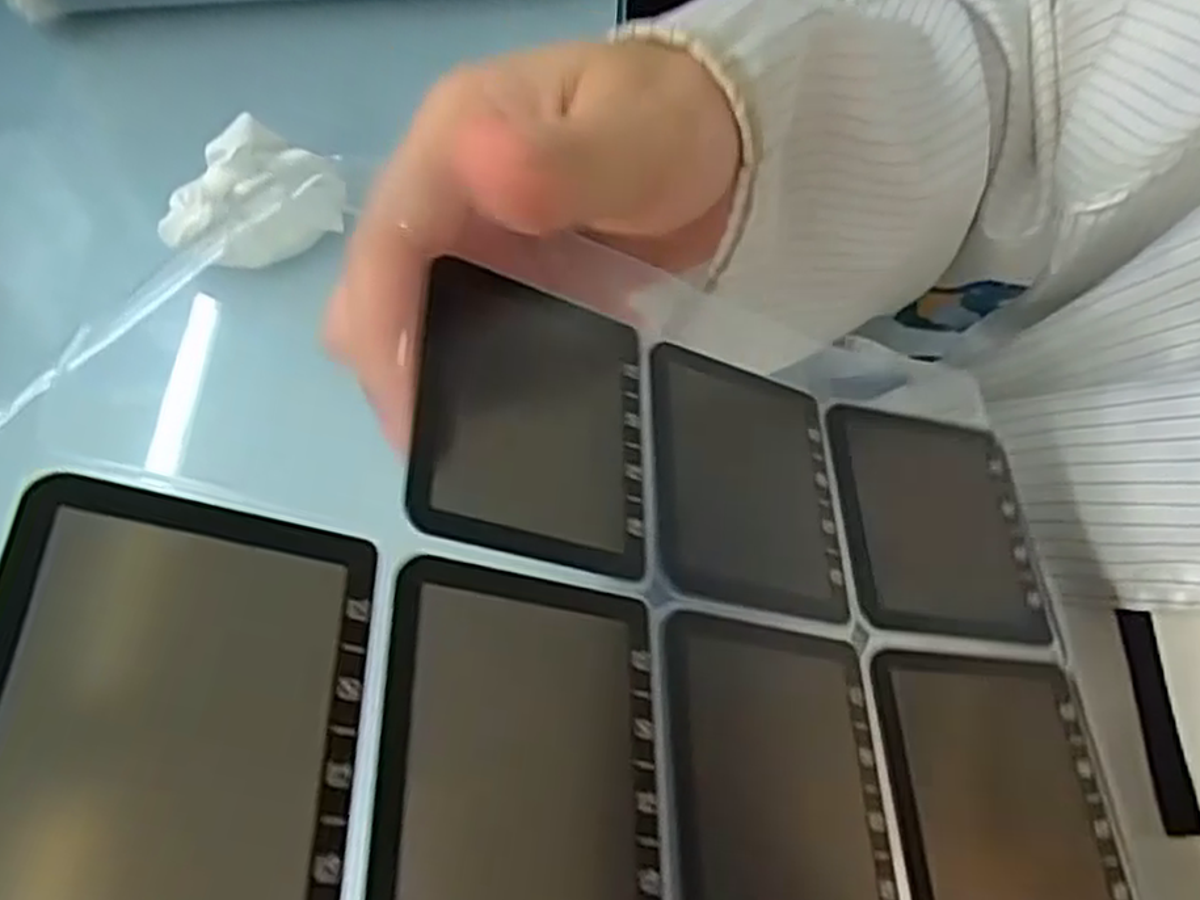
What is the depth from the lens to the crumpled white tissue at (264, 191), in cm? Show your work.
Edge pixels: (205, 153), (344, 228)
Physical size parallel to the image plane ≈ 6.1 cm
Size in pixels = √((344 - 205)² + (228 - 153)²) = 158 px
Focal length ≈ 940 px
Distance = focal length · physical size / size in pixels = 940 · 6.1 / 158 = 36.3 cm
